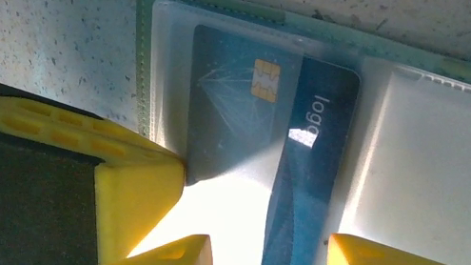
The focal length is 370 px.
Question: sideways move needed to align with the blue card @ [305, 169]?
Answer: right: 10 mm

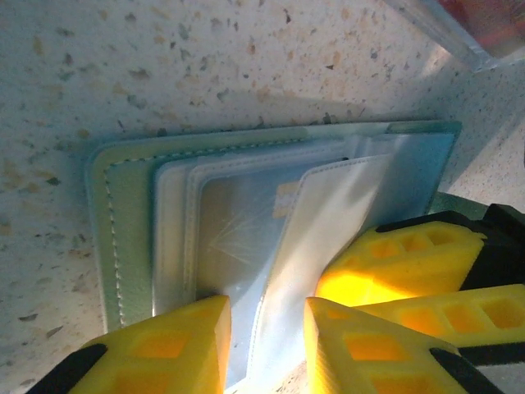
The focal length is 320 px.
Question: sideways move needed to align with the opened card holder @ [131, 222]?
Answer: left: 30 mm

